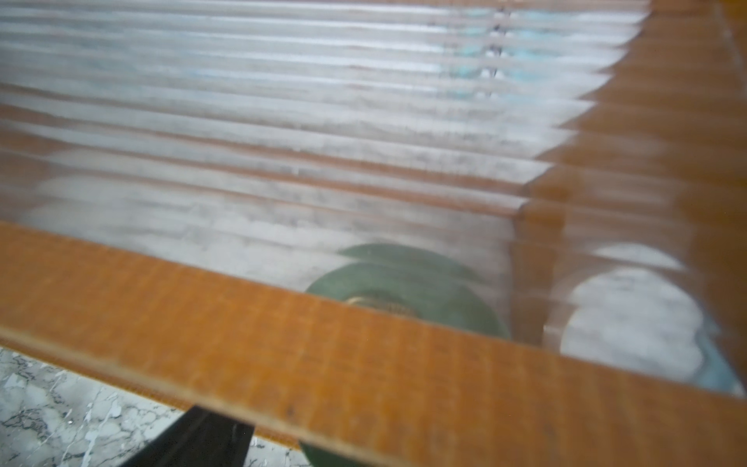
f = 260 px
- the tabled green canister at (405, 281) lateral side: right
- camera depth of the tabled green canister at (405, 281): 8 inches
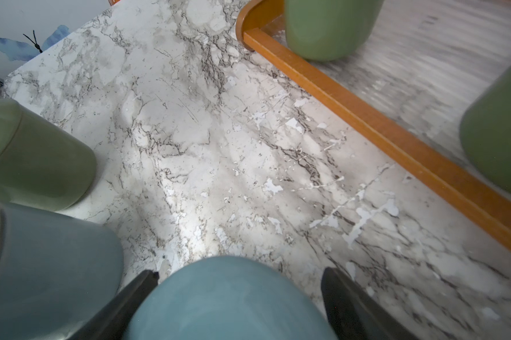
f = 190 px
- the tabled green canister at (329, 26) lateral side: right
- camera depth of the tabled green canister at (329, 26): 6 inches
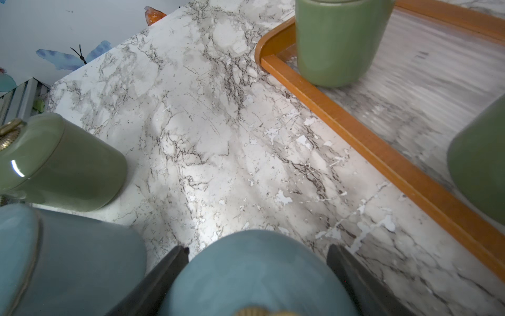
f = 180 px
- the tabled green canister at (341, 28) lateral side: right
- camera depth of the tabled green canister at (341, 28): 5 inches
